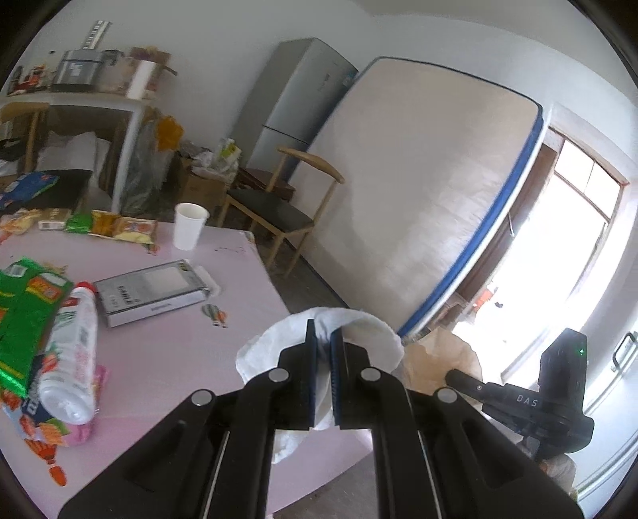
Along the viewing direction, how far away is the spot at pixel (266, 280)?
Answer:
It's roughly 51.4 cm from the lens.
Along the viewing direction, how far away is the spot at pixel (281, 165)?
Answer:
It's roughly 126.3 cm from the lens.
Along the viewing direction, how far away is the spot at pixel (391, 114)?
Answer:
It's roughly 133.7 cm from the lens.
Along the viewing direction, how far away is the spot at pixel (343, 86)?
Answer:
It's roughly 164.1 cm from the lens.
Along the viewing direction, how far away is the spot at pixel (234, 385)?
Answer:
It's roughly 27.6 cm from the lens.
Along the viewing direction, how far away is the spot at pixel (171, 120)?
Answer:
It's roughly 128.0 cm from the lens.
